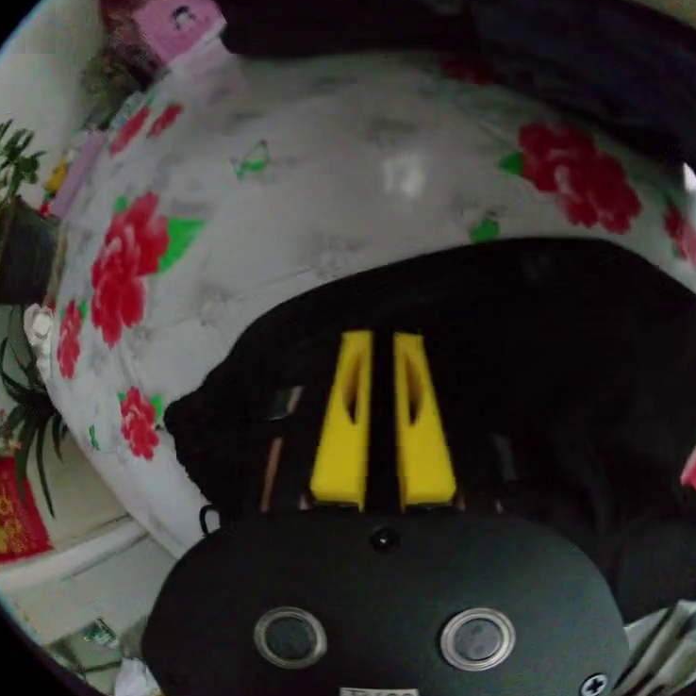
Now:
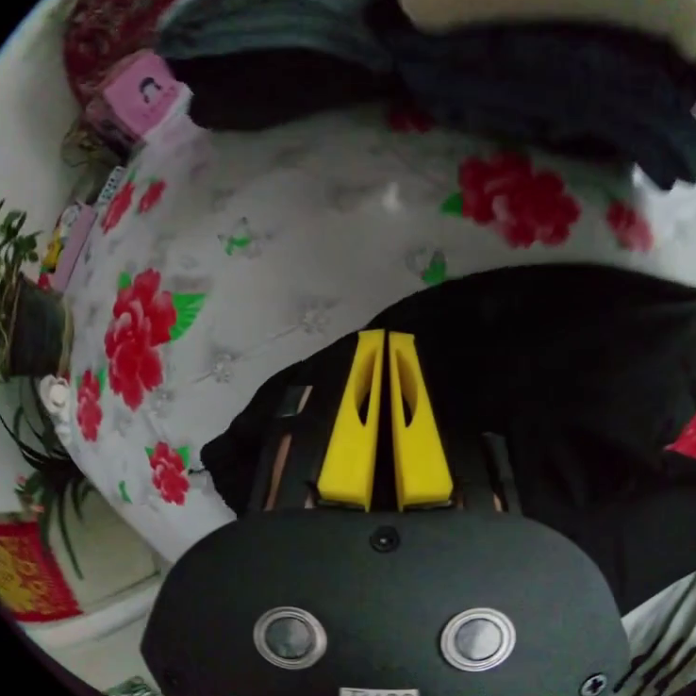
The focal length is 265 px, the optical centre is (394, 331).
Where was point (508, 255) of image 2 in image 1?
[568, 229]
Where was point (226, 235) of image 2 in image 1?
[240, 158]
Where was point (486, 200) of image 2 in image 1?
[548, 168]
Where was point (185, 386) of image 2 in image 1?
[166, 325]
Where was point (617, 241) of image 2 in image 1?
[673, 248]
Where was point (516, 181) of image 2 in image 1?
[580, 157]
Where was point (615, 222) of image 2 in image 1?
[672, 227]
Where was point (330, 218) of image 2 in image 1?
[367, 151]
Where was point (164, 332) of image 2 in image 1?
[153, 261]
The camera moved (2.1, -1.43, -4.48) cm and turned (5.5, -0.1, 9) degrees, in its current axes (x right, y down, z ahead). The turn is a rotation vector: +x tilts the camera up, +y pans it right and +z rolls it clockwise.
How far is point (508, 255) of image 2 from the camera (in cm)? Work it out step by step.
Same point in image 1: (568, 229)
Lens distortion: too large to triangulate
Depth ≈ 24.5 cm
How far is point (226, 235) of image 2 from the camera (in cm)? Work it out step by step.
Same point in image 1: (240, 158)
Lens distortion: too large to triangulate
Depth ≈ 28.0 cm
